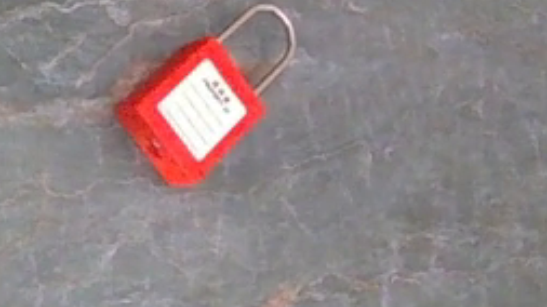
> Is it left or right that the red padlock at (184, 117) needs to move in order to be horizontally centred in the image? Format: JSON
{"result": "right"}
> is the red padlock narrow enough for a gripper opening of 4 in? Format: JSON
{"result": true}
